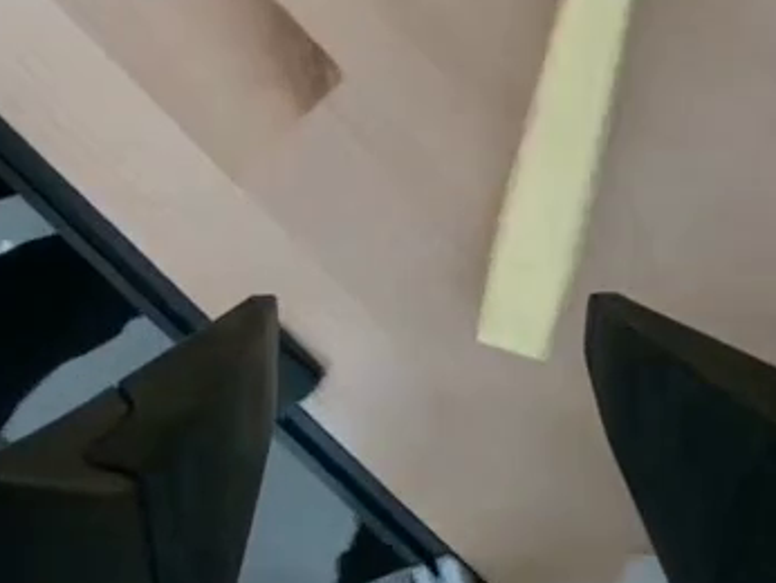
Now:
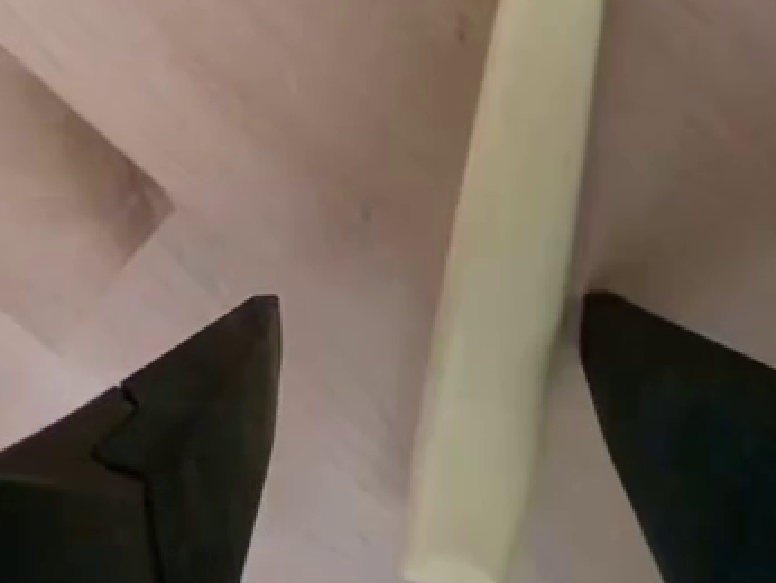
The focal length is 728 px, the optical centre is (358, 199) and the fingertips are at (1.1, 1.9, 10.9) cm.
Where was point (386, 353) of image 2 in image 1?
[473, 186]
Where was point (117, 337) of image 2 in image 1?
[288, 176]
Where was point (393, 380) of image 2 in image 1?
[477, 210]
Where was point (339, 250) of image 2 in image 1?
[450, 119]
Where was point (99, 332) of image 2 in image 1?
[274, 172]
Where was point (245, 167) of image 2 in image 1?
[396, 54]
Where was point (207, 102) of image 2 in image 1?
[378, 9]
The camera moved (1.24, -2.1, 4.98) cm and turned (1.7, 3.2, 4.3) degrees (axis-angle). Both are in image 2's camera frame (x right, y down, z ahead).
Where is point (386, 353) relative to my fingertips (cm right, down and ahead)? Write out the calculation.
In image 1: (473, 186)
Lens distortion: small
Without the rotation = (473, 186) rotated by (-1.7, -3.2, -4.3) degrees = (431, 201)
Shift in y = 201 - 353 = -152 px
Pixels from centre = 201 - 199 = 2 px
Depth = (focal length * move down - pixels from centre * move ahead) / shift = (728 * (-2.1) - 2 * 4.98) / (-152) = (-1528.8 - 9.96) / (-152) = -1538.76 / (-152) = 10.1 cm
Right of the camera = (x - centre x) * depth / focal length = (386 - 358) * 10.1 / 728 = 0.4 cm
Down from the camera = (y - centre y) * depth / focal length = (353 - 199) * 10.1 / 728 = 2.1 cm
From the fingertips = (right, down, depth) - fingertips = (0.4, 2.1, 10.1) - (1.1, 1.9, 10.9) = (-0.7, 0.2, -0.8) cm
Between the fingers? yes
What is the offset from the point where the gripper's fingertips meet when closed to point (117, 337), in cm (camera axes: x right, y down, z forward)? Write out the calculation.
In image 1: (288, 176)
Lens distortion: small
Without the rotation = (288, 176) rotated by (-1.7, -3.2, -4.3) degrees = (246, 204)
Shift in y = 204 - 337 = -133 px
Pixels from centre = 204 - 199 = 5 px
Depth = (focal length * move down - pixels from centre * move ahead) / shift = (728 * (-2.1) - 5 * 4.98) / (-133) = (-1528.8 - 24.9) / (-133) = -1553.7 / (-133) = 11.7 cm
Right of the camera = (x - centre x) * depth / focal length = (117 - 358) * 11.7 / 728 = -3.9 cm
Down from the camera = (y - centre y) * depth / focal length = (337 - 199) * 11.7 / 728 = 2.2 cm
From the fingertips = (right, down, depth) - fingertips = (-3.9, 2.2, 11.7) - (1.1, 1.9, 10.9) = (-5.0, 0.3, 0.8) cm
Between the fingers? maybe
